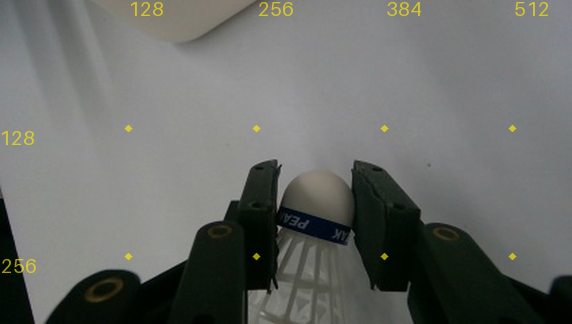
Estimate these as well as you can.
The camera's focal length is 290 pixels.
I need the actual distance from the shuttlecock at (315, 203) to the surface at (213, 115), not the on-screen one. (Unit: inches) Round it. around 4 in
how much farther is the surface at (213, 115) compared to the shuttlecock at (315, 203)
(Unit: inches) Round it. around 4 in
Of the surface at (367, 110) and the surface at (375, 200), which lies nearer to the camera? the surface at (375, 200)
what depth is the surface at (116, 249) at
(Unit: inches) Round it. around 7 in
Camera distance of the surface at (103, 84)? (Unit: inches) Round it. around 8 in
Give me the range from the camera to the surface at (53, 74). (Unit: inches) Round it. around 8 in
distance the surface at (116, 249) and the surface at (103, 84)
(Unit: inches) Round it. around 4 in
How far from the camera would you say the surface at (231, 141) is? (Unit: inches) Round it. around 7 in
